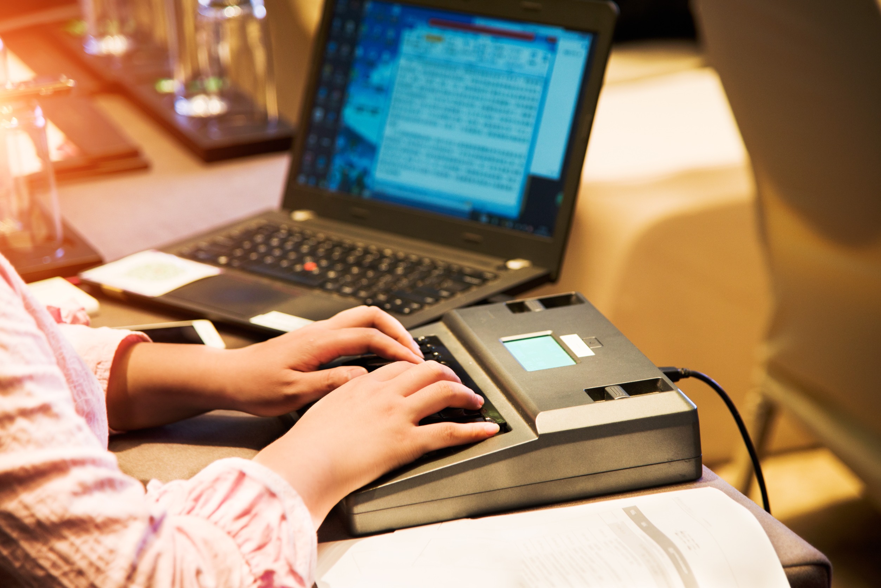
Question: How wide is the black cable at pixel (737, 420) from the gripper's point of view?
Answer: 0.6 centimeters wide.

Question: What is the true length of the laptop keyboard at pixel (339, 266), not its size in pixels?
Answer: I'd put the laptop keyboard at pixel (339, 266) at 28.8 centimeters.

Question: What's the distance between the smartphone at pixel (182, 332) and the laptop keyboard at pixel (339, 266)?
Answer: Roughly 18.3 centimeters in a straight line.

